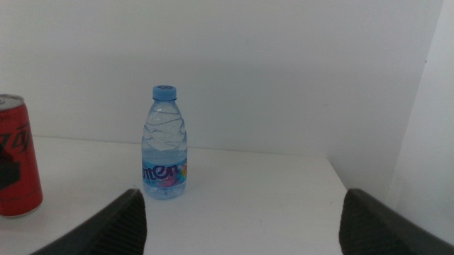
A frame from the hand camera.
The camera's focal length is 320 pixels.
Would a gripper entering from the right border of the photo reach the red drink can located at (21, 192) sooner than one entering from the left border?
No
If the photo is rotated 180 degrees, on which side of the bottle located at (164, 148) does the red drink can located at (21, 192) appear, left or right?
Right
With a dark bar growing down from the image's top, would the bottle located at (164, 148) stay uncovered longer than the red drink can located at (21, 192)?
No
